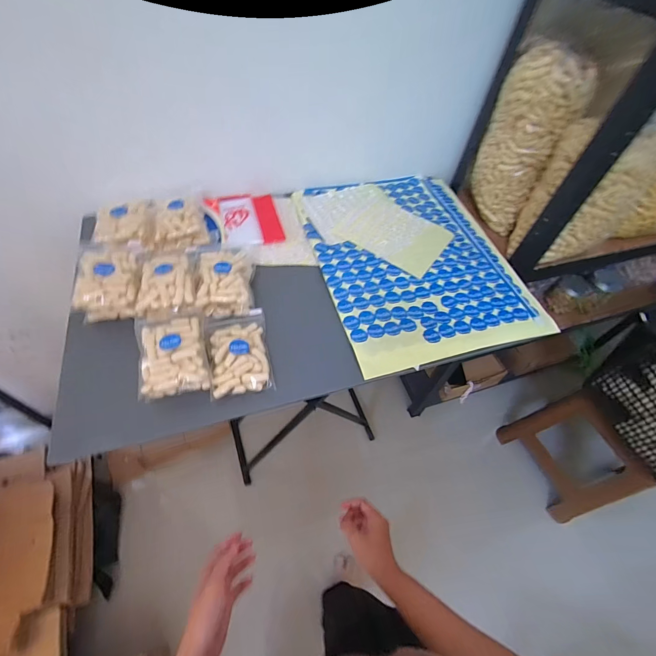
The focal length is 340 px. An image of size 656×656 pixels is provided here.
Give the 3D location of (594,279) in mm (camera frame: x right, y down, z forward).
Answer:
(867, -158, 1105)

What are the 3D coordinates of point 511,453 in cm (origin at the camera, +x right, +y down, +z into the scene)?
(77.0, 52.7, 143.3)

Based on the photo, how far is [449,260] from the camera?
68.4 centimetres

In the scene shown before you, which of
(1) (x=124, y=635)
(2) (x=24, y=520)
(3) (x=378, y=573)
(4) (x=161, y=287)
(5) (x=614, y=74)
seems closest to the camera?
(3) (x=378, y=573)

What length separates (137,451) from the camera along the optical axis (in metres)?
1.312

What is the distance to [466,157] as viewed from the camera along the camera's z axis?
0.824 m

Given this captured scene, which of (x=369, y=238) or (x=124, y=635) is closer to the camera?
(x=369, y=238)

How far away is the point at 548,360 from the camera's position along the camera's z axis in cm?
137.8

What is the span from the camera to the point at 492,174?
75.3 centimetres

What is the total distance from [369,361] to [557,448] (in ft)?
3.882

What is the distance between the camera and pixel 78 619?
954 mm

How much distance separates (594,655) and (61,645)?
185.2cm

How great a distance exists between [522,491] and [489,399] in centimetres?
38.5

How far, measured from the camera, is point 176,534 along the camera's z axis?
53.75 inches

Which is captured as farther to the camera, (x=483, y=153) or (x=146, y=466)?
(x=146, y=466)

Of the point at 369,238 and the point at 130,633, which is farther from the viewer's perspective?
the point at 130,633

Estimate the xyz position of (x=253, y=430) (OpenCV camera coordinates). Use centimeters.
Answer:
(-32.3, 44.2, 146.9)

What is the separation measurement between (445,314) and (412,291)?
73 millimetres

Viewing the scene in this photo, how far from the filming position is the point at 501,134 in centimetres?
69.2

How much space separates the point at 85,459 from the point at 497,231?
1392mm

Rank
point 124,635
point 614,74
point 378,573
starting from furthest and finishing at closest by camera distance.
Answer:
point 124,635
point 614,74
point 378,573

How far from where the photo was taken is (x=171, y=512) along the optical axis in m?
1.371

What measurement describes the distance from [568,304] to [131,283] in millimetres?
1317
